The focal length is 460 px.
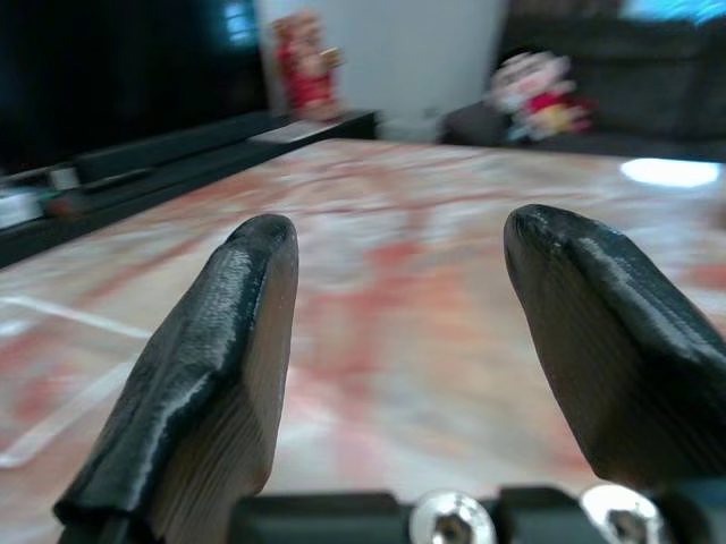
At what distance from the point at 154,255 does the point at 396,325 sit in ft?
0.948

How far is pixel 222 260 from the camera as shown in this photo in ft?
0.229

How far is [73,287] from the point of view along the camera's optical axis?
43.5cm

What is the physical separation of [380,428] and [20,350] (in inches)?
11.09

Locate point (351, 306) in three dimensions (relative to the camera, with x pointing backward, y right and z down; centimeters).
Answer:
(-36.8, -0.8, 3.3)

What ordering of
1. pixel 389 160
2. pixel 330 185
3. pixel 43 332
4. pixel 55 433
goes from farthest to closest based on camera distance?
pixel 389 160, pixel 330 185, pixel 43 332, pixel 55 433

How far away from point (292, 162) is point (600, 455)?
0.794 meters

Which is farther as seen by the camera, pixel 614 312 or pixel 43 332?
pixel 43 332

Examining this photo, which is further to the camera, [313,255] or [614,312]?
[313,255]

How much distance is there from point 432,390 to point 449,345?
0.151 feet

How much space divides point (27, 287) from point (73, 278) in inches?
1.54

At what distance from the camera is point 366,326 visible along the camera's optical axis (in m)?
0.341

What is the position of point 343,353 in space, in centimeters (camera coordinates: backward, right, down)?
(-31.6, -1.2, 6.0)

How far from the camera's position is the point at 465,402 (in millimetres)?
269

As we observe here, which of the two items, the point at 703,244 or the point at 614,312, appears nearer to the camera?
the point at 614,312

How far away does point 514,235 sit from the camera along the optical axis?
0.303ft

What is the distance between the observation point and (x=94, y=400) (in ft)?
0.951

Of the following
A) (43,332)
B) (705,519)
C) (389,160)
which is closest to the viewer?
(705,519)

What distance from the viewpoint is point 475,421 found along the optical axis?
0.841 ft

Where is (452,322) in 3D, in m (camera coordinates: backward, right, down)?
(-0.340, 0.068, 0.042)

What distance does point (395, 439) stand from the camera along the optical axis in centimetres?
24.9

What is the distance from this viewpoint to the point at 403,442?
247 millimetres

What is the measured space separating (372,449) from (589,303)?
7.99 inches
